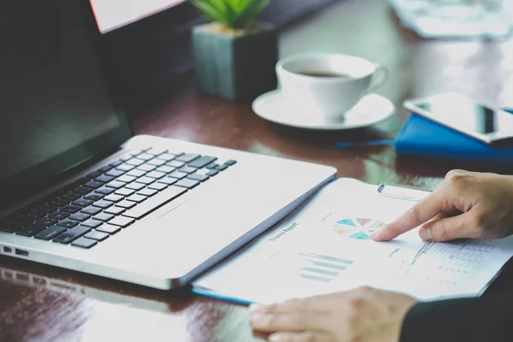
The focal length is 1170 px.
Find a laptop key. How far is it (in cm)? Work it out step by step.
Position in the image: (155, 203)
Edges: (123, 215), (184, 188)
Span in the image = sqrt((184 - 123)**2 + (215 - 188)**2) = 67 px
Physical span ~ 6.2 cm
Distance = focal length * physical span / span in the image = 1170 * 6.2 / 67 = 108.3 cm
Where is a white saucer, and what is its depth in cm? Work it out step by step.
Position in the image: (313, 120)
Edges: (253, 109), (393, 114)
Span in the image = sqrt((393 - 253)**2 + (114 - 109)**2) = 140 px
Physical span ~ 16.2 cm
Distance = focal length * physical span / span in the image = 1170 * 16.2 / 140 = 135.4 cm
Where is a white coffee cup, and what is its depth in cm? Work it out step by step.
Position in the image: (327, 88)
Edges: (280, 84), (387, 78)
Span in the image = sqrt((387 - 280)**2 + (84 - 78)**2) = 107 px
Physical span ~ 12.1 cm
Distance = focal length * physical span / span in the image = 1170 * 12.1 / 107 = 132.3 cm
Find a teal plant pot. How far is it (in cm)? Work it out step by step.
Position in the image: (235, 61)
Edges: (194, 57), (275, 64)
Span in the image = sqrt((275 - 194)**2 + (64 - 57)**2) = 81 px
Physical span ~ 10.1 cm
Distance = focal length * physical span / span in the image = 1170 * 10.1 / 81 = 145.9 cm
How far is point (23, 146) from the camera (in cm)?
111.1
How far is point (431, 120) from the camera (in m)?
1.285
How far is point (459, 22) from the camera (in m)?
1.879
